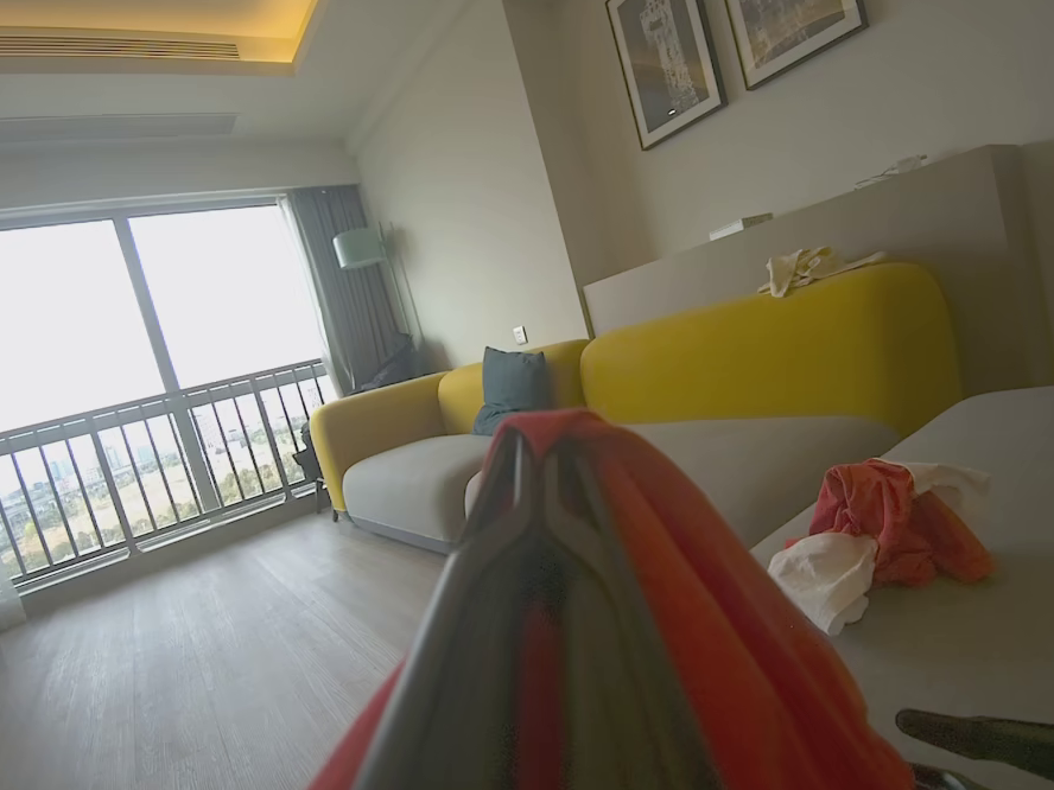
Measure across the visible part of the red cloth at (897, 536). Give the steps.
True size ≈ 9.4 cm
Endpoints: (875, 566), (931, 493)
Size in the image = √((931 − 875)² + (566 − 493)²) = 92 px
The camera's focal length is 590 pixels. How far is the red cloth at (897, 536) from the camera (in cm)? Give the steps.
Distance from the camera = focal length × true size ÷ size in the image = 590 × 9.4 ÷ 92 = 60.3 cm
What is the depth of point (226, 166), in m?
3.352
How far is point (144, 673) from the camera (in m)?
1.796
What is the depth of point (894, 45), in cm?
162.7
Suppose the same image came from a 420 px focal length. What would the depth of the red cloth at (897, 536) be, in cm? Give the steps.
Distance from the camera = focal length × true size ÷ size in the image = 420 × 9.4 ÷ 92 = 42.9 cm
